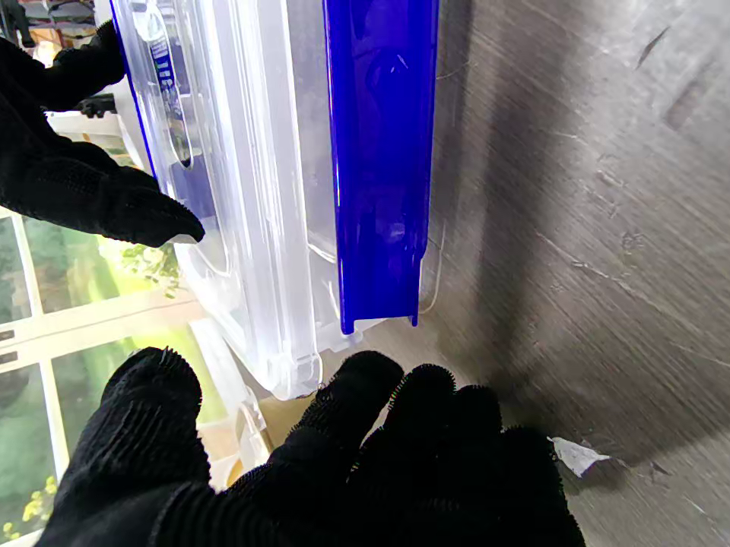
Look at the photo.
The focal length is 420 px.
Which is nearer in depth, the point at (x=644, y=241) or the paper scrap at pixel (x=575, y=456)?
Going with the point at (x=644, y=241).
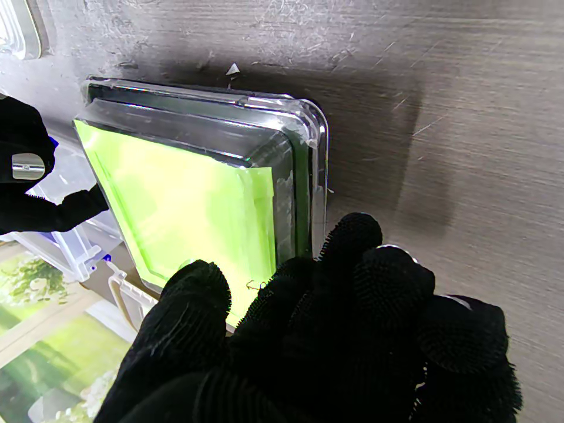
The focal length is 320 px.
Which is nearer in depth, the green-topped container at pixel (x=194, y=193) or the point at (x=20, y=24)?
Going with the green-topped container at pixel (x=194, y=193).
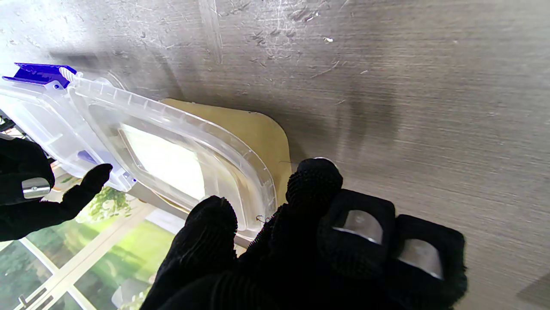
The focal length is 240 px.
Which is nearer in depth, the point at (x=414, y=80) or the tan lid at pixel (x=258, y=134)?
Going with the point at (x=414, y=80).
